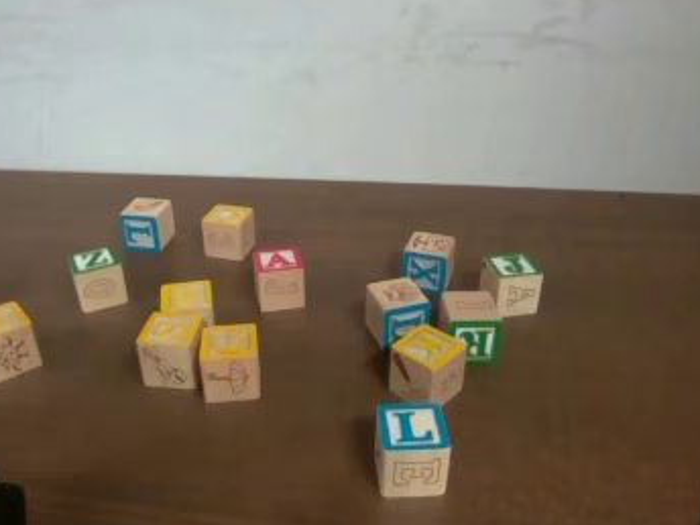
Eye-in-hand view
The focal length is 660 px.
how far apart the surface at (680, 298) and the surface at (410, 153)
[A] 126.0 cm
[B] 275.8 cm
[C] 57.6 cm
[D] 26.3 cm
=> D
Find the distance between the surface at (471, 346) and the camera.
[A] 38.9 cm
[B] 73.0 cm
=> A
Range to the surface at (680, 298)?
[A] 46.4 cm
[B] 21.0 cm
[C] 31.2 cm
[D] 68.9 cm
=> A
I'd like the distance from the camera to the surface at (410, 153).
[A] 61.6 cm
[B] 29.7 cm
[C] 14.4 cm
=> A
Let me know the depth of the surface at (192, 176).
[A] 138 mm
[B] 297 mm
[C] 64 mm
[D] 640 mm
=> D
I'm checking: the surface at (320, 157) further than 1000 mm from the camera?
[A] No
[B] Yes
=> A
